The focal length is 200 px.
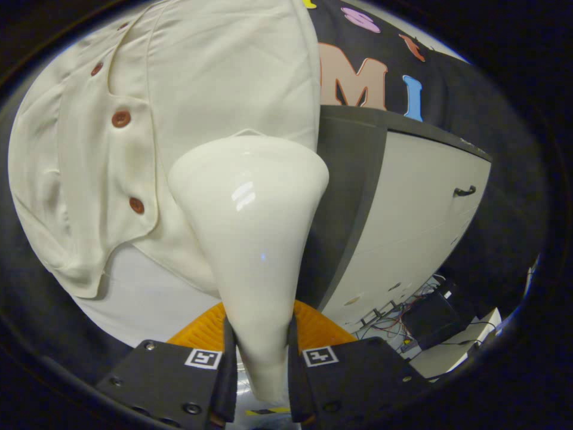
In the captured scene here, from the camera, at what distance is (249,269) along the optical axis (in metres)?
0.095

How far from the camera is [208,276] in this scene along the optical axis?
15.9 centimetres

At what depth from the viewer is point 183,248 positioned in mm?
139

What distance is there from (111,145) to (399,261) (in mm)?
378

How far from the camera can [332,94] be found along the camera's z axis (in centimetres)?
47.4

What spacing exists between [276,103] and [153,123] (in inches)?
3.33

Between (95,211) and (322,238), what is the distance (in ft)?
0.747

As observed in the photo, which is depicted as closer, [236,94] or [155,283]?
[236,94]

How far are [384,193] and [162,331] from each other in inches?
12.94

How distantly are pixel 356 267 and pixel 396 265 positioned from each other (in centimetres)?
10.9

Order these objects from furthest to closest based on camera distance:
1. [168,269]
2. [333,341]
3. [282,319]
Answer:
[168,269] > [282,319] > [333,341]

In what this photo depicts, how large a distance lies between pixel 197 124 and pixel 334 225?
0.159m

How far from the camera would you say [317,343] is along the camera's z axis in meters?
0.075

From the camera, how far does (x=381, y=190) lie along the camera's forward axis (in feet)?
0.502

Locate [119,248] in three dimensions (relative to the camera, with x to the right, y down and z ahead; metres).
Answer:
(-0.143, 0.032, 0.121)

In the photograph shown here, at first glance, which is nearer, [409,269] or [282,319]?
[282,319]

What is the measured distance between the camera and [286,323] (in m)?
0.098

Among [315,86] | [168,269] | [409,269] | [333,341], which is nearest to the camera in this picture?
[333,341]

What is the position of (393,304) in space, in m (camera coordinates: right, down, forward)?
(0.333, 0.298, 0.465)

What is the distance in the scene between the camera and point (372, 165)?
13.6cm

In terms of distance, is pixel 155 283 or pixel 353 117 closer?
pixel 353 117

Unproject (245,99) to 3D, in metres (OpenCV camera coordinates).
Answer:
(-0.024, -0.089, 0.107)

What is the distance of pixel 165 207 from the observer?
4.75 inches
